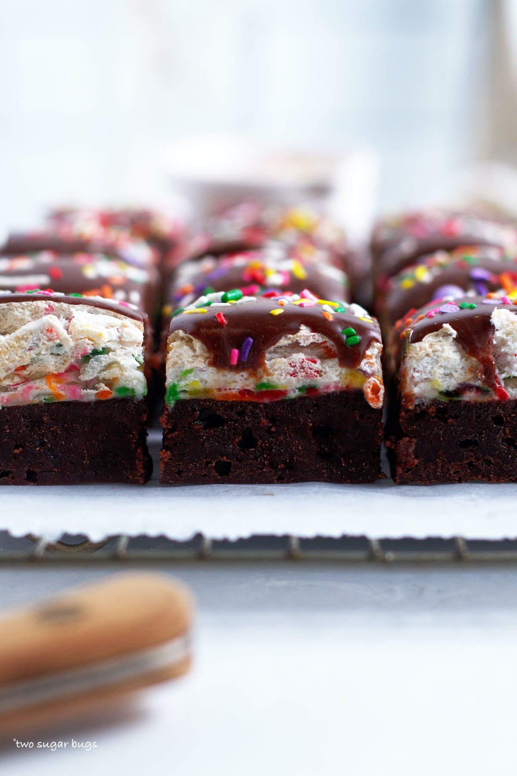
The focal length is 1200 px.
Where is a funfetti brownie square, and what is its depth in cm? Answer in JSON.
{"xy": [271, 392], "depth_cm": 26.6}
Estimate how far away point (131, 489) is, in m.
0.27
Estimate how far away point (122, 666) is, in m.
0.20
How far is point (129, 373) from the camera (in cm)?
26.7
